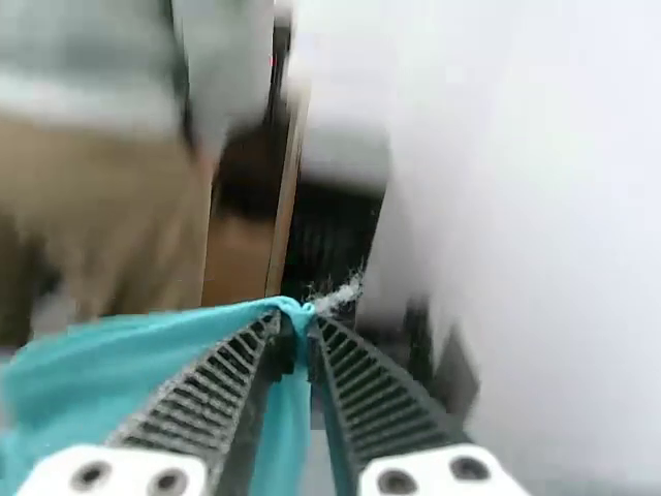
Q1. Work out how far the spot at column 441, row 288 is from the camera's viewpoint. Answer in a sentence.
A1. From where the picture was taken, the spot at column 441, row 288 is about 1194 mm away.

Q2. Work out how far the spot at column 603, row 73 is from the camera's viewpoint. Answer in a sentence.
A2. From where the picture was taken, the spot at column 603, row 73 is about 731 mm away.

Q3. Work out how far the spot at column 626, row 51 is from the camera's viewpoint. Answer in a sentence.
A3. From where the picture was taken, the spot at column 626, row 51 is about 686 mm away.

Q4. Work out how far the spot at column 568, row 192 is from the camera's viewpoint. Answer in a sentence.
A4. From where the picture was taken, the spot at column 568, row 192 is about 783 mm away.

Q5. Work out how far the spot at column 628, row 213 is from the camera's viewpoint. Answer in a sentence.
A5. From where the picture was taken, the spot at column 628, row 213 is about 658 mm away.

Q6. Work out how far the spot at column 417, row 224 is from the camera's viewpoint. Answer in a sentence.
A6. From where the picture was taken, the spot at column 417, row 224 is about 1362 mm away.

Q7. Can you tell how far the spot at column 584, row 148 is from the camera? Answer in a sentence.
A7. Relative to the camera, the spot at column 584, row 148 sits at a depth of 760 mm.

